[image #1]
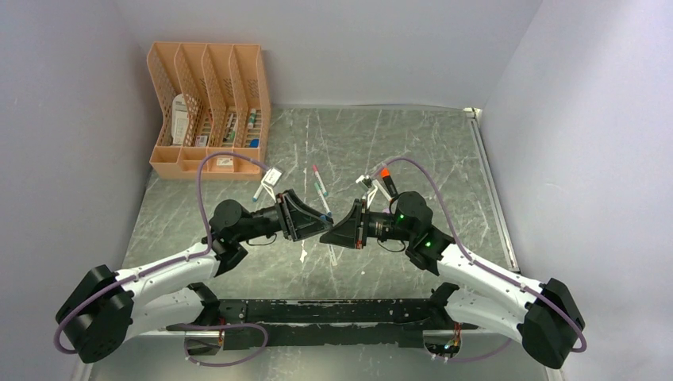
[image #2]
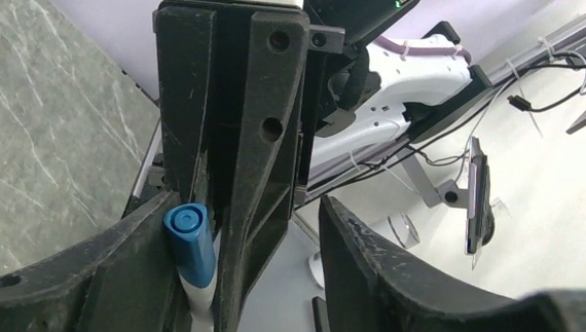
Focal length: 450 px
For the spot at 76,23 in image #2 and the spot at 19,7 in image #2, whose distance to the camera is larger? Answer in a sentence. Comparing the spot at 19,7 in image #2 and the spot at 76,23 in image #2, the more distant object is the spot at 76,23 in image #2.
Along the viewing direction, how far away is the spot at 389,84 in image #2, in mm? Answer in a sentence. From the lens, the spot at 389,84 in image #2 is about 380 mm away.
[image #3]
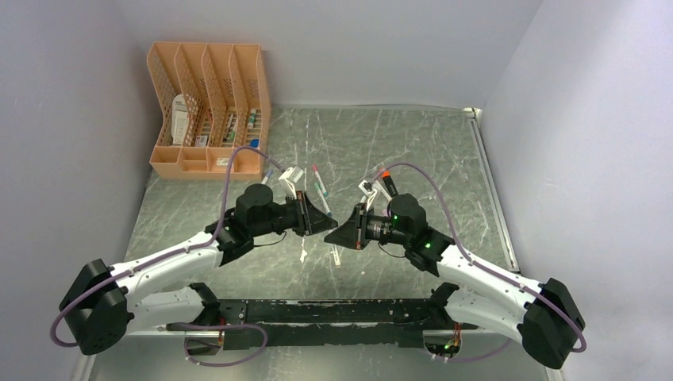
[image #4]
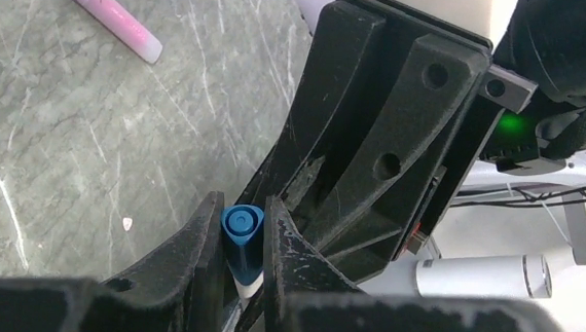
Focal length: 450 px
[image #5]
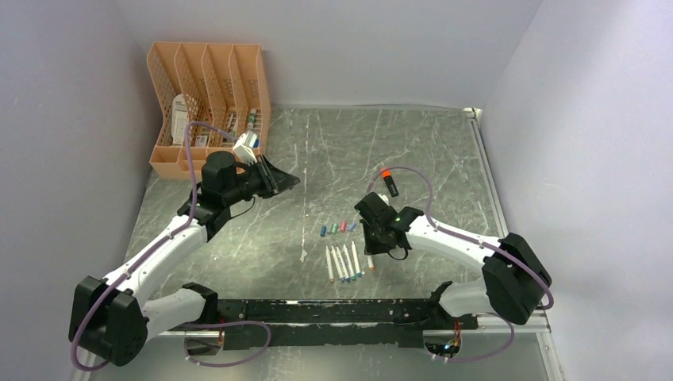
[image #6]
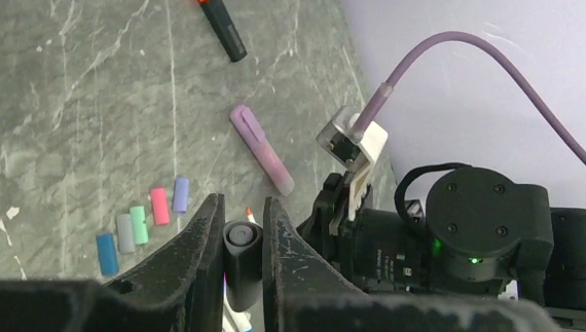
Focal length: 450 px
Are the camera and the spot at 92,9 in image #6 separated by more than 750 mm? No.
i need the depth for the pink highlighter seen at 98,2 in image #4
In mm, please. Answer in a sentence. The pink highlighter seen at 98,2 in image #4 is at a depth of 336 mm.
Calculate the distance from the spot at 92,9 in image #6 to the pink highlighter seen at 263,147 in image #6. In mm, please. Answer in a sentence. As the crow flies, the spot at 92,9 in image #6 to the pink highlighter seen at 263,147 in image #6 is 217 mm.
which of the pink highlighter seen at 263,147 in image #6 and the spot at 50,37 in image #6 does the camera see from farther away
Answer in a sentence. As for the pink highlighter seen at 263,147 in image #6 and the spot at 50,37 in image #6, the farther away is the pink highlighter seen at 263,147 in image #6.
